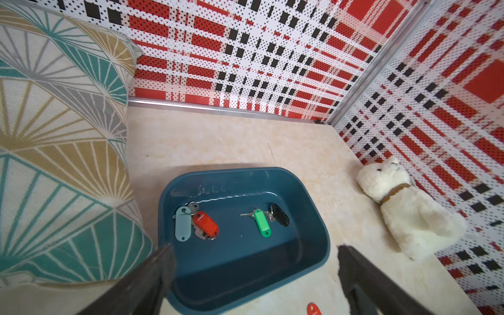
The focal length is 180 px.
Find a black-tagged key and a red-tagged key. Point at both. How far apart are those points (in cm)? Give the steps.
Black-tagged key: pixel (279, 214), depth ~ 35.0 cm
Red-tagged key: pixel (202, 219), depth ~ 28.5 cm
Difference across the image ~ 13.3 cm
Depth difference = 35.0 - 28.5 = 6.5 cm
Straight-line distance = sqrt(difference across the image**2 + depth difference**2) = sqrt(13.3**2 + 6.5**2) = 14.8 cm
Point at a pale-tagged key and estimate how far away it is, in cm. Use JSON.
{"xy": [182, 214], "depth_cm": 27.8}
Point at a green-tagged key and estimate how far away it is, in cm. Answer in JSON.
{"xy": [258, 214], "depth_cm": 33.0}
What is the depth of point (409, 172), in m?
0.566
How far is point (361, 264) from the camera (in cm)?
7.8
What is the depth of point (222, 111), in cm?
53.4
